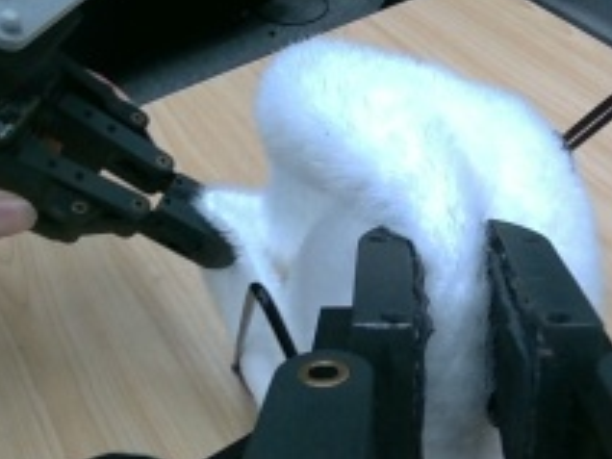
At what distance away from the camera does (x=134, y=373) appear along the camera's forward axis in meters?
0.348

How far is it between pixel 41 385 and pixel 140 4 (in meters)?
1.271

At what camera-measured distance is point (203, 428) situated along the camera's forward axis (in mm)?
320

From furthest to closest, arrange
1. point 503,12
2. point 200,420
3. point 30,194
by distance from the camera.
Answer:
1. point 503,12
2. point 200,420
3. point 30,194

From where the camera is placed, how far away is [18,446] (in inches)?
12.99

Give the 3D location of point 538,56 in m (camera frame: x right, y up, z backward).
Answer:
(0.191, 0.142, -0.493)

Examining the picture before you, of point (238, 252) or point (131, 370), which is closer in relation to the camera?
point (238, 252)

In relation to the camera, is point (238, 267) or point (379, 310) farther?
point (238, 267)

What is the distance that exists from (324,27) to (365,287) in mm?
1683

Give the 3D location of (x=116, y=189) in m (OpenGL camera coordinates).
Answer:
(-0.070, 0.015, -0.250)

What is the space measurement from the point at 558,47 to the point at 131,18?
1.185 m

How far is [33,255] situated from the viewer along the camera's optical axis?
415 mm

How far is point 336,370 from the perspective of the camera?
7.0 cm

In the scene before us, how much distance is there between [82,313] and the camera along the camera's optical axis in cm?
38.0

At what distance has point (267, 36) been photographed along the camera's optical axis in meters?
1.674

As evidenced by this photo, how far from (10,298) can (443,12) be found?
407 mm

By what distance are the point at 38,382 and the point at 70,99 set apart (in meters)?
0.169

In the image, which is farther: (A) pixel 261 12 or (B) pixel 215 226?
(A) pixel 261 12

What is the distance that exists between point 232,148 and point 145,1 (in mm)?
1133

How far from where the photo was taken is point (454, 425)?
0.321ft

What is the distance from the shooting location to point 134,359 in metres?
0.354

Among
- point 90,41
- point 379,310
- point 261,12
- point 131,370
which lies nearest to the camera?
point 379,310

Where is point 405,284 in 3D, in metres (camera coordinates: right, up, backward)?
(0.014, -0.008, -0.087)
